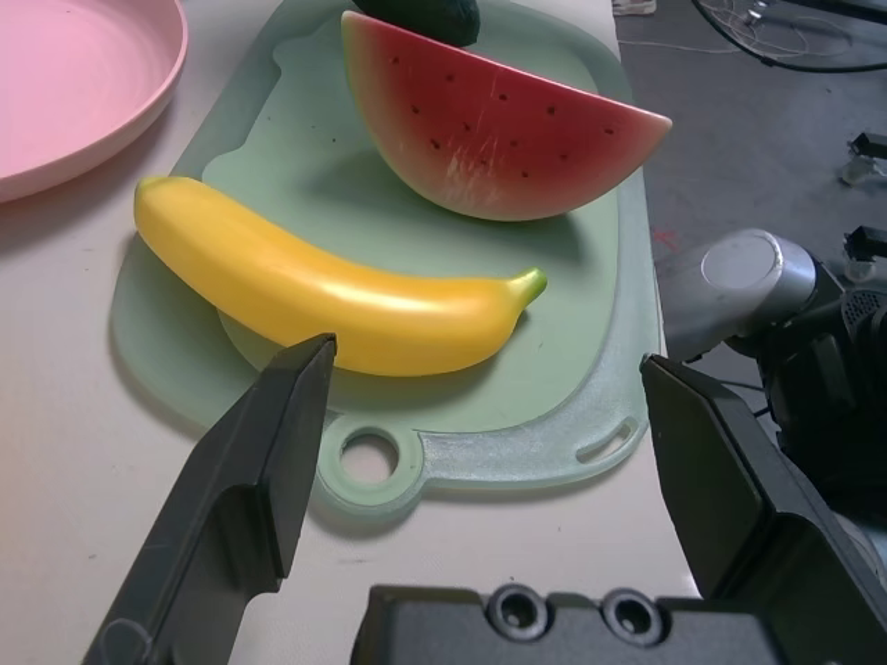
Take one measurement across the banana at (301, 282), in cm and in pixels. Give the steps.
Real size ~ 13.1 cm
Edges: (145, 241), (509, 337)
Size in the image = sqrt((509 - 145)**2 + (337 - 241)**2) = 376 px
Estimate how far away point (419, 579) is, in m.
0.164
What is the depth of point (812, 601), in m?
0.075
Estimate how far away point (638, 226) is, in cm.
26.5
